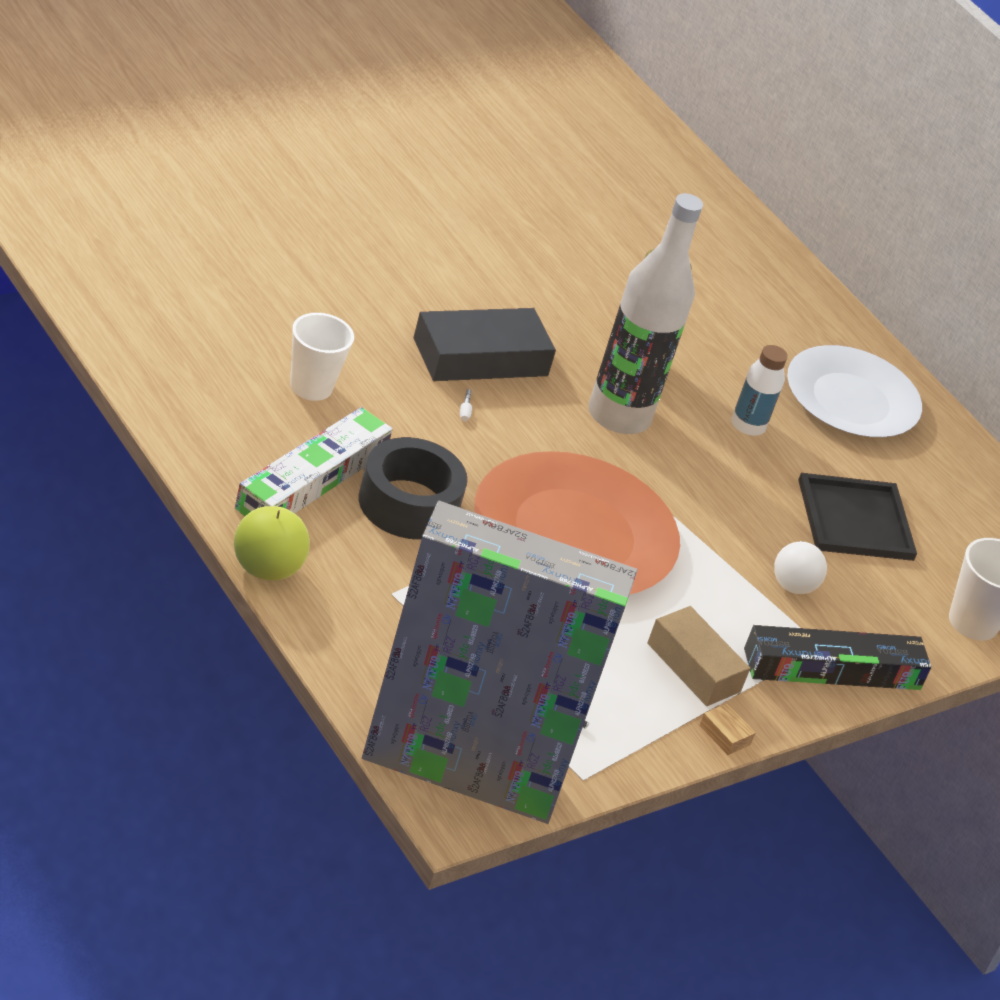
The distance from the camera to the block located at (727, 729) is two hundred sixty centimetres.
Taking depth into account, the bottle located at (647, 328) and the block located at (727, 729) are forty-nine centimetres apart.
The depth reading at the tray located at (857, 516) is two hundred ninety-two centimetres.
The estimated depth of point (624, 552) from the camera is two hundred seventy-eight centimetres.
